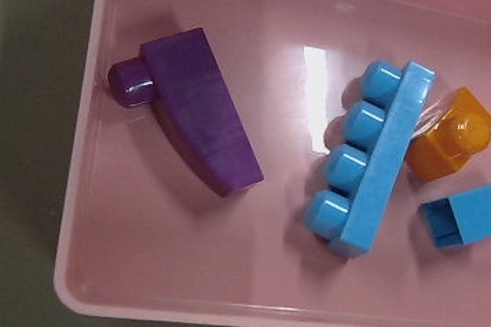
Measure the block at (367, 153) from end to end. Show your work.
Real size ≈ 12.0 cm
Endpoints: (331, 248), (399, 70)
Size in the image = √((399 - 331)² + (248 - 70)²) = 191 px
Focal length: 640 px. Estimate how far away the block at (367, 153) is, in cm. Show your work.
Depth = focal length · real size / size in the image = 640 · 12.0 / 191 = 40.2 cm
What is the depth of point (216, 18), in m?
0.40
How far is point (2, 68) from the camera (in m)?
0.36
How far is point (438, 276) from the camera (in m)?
0.41
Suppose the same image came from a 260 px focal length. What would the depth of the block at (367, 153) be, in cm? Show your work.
Depth = focal length · real size / size in the image = 260 · 12.0 / 191 = 16.3 cm
